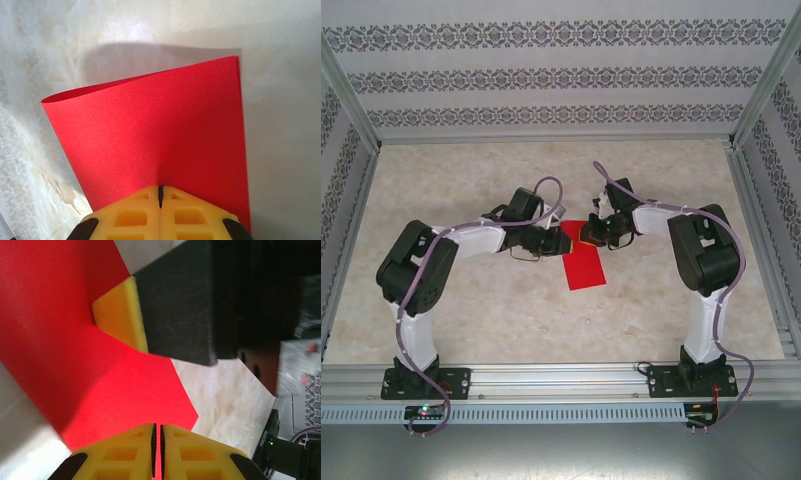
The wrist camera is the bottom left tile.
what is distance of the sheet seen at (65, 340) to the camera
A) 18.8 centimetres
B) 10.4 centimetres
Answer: B
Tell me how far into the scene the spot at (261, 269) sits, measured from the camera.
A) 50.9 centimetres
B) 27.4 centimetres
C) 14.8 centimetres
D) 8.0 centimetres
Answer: D
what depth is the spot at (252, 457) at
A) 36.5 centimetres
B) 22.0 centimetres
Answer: A
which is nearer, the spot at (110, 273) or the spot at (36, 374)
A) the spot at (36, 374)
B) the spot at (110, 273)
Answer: A
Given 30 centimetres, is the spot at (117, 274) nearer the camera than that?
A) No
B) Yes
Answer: B
